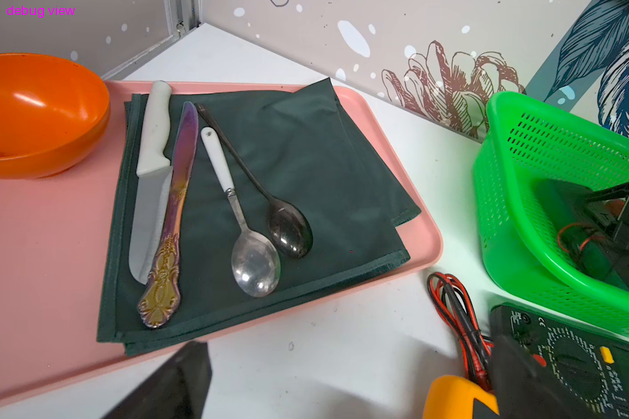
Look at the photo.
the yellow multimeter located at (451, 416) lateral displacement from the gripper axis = Right: 7cm
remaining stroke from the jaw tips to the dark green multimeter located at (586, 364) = 10cm
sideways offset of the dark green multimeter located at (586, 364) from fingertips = Right: 21cm
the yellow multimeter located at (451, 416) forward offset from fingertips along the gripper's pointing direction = 5cm
